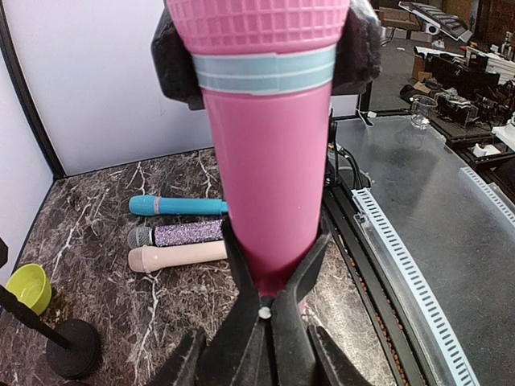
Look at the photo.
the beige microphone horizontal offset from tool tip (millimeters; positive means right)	-179
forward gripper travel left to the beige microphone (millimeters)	291
